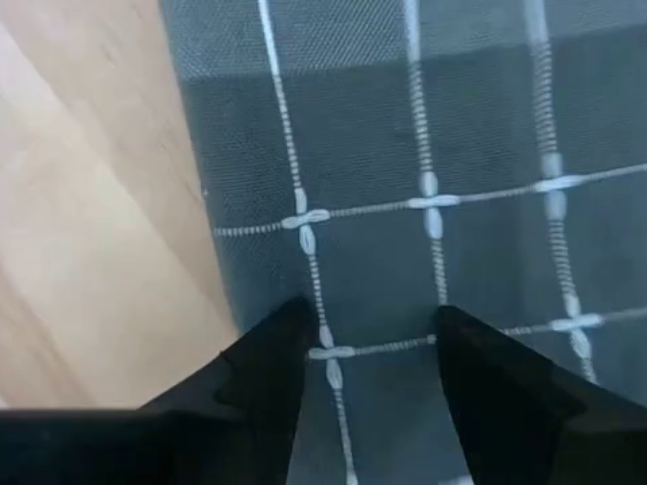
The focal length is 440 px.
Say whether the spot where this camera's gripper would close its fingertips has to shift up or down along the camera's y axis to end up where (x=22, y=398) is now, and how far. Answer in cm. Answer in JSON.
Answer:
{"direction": "down", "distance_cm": 2.4}

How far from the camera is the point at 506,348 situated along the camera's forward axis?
0.260 feet

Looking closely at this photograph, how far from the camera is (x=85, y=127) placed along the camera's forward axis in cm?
11.4

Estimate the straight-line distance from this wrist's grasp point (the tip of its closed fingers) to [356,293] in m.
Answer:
0.008

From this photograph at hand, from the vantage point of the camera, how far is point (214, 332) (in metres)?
0.118

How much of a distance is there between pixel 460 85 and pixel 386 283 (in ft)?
0.166

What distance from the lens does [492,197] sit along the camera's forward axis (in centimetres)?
10.6

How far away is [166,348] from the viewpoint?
0.119 meters

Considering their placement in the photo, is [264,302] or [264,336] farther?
[264,302]

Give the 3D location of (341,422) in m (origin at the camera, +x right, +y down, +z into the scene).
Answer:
(0.005, 0.046, 0.111)

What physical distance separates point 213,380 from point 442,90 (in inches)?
3.20

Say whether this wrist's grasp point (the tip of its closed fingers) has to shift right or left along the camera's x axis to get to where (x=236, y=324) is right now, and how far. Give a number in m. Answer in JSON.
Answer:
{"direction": "left", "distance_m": 0.034}

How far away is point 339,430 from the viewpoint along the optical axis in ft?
0.364

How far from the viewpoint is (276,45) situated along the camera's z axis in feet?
0.332

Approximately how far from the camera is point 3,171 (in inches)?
4.52

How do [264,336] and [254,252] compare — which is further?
[254,252]

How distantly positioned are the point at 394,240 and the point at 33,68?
0.336ft

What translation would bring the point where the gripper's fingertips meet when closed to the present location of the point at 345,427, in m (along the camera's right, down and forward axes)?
(-0.007, 0.028, 0.002)

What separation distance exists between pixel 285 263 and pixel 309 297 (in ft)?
0.034

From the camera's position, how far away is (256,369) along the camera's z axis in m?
0.069

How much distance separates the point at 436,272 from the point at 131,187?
0.082 m

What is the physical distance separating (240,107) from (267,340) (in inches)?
2.18

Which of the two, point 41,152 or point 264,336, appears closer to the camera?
point 264,336

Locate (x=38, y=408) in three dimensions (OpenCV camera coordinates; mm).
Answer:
(-78, 46, 120)

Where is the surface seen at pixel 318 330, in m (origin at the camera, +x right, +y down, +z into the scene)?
(-0.001, 0.022, 0.108)
